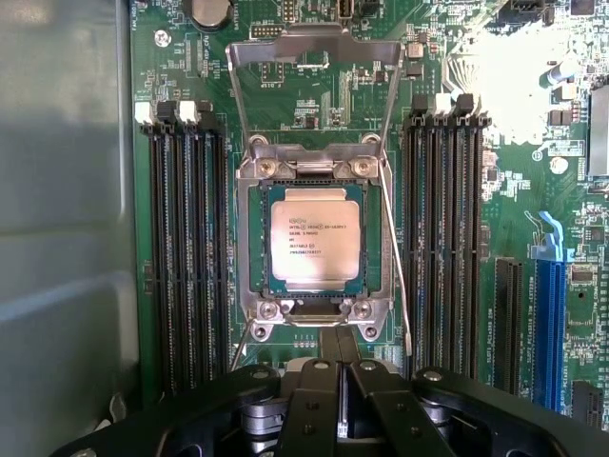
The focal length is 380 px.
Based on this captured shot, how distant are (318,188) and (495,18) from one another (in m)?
0.119

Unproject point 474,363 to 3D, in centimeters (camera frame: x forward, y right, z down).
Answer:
(18.8, 8.6, 6.6)

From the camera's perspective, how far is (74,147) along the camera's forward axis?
14.4cm

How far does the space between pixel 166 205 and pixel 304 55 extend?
3.90 inches

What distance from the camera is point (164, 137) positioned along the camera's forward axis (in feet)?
0.587

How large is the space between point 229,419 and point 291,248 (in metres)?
0.095

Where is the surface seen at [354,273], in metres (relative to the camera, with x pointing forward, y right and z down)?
(0.180, 0.024, 0.020)

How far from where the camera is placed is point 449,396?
0.310 feet

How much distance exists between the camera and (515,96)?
7.12 inches

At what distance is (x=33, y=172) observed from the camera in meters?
0.123

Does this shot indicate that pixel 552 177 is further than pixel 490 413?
Yes

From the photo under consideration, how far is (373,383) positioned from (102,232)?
13.1cm

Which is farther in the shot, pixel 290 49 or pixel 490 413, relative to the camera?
pixel 290 49

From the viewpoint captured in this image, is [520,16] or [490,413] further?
[520,16]

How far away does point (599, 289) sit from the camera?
186 mm

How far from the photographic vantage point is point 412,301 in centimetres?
18.5

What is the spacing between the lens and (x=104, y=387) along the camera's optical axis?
16.9 centimetres

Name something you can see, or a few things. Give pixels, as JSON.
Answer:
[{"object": "cpu cover", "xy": [314, 52]}]
